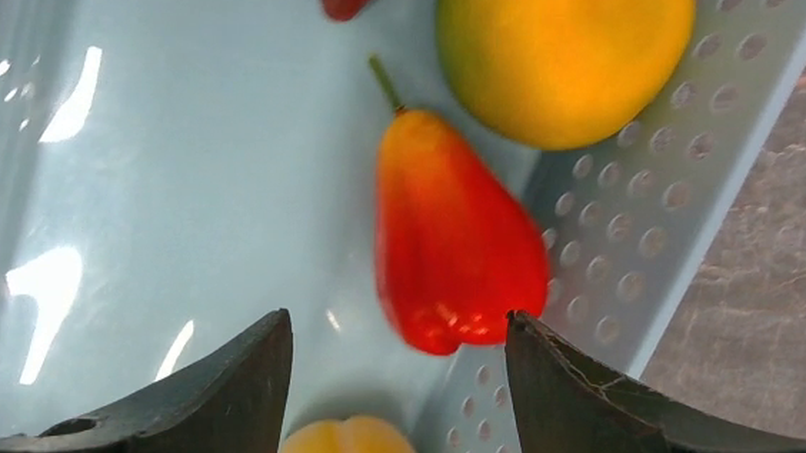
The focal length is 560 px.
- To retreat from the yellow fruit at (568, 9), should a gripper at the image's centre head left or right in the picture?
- Left
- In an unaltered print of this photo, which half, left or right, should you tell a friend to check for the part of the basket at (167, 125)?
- Left
